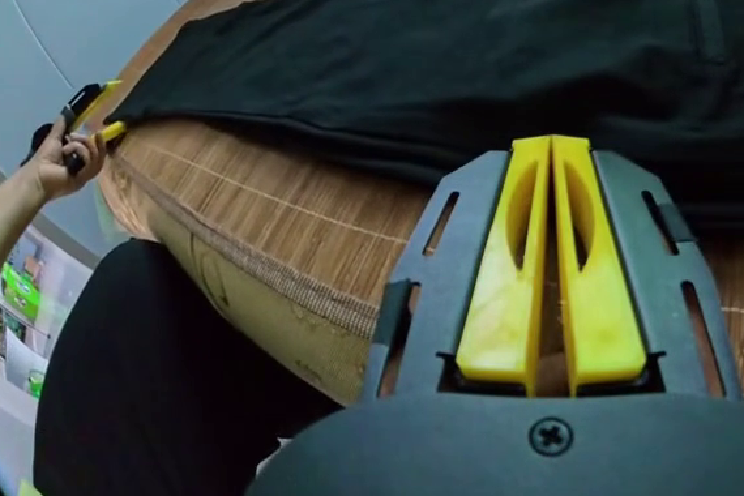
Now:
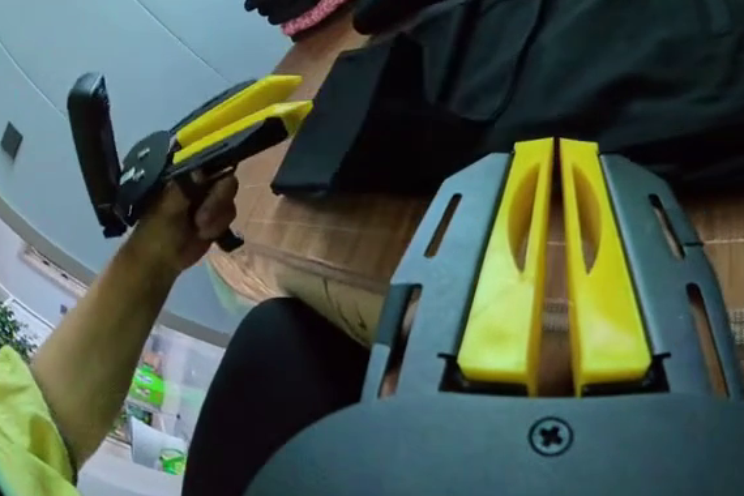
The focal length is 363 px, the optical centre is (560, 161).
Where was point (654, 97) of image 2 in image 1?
[630, 111]
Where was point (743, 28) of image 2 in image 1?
[740, 62]
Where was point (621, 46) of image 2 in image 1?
[599, 44]
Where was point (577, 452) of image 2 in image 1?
on the gripper
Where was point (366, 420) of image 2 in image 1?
on the gripper
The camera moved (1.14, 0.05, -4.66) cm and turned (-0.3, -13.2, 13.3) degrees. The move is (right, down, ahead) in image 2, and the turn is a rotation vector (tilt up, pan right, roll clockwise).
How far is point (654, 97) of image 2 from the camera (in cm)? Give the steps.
In image 1: (630, 111)
Lens distortion: small
With the camera's turn undone = (630, 111) rotated by (0.3, 13.2, -13.3) degrees = (707, 79)
Disparity in x = 707 - 654 = 53 px
Pixels from centre = 707 - 560 = 147 px
Depth = (focal length · move right - pixels from centre · move ahead) / disparity = (363 · 1.14 - 147 · (-4.66)) / 53 = (413.82 - (-685.02)) / 53 = 1098.84 / 53 = 20.7 cm
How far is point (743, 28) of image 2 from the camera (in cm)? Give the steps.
In image 1: (740, 62)
Lens distortion: too large to triangulate
Depth ≈ 21.8 cm
